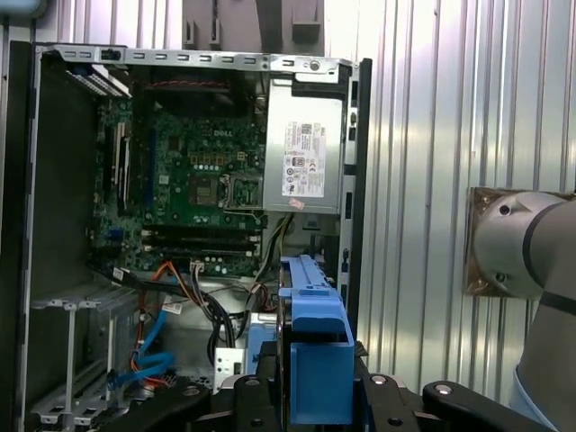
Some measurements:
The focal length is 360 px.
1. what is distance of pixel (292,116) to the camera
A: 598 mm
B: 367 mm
B
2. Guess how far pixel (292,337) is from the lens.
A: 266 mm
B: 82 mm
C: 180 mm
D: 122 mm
D
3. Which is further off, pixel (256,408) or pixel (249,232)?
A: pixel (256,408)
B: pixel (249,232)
B
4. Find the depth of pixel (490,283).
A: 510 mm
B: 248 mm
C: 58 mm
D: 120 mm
A
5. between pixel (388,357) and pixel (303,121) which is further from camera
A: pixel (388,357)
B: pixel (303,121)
A
